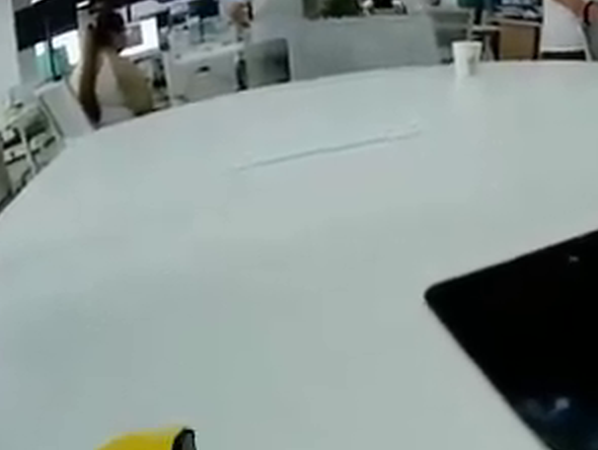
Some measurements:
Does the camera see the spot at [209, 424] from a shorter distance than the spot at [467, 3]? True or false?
True
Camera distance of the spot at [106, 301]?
14.9 inches
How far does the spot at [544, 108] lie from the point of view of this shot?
26.9 inches
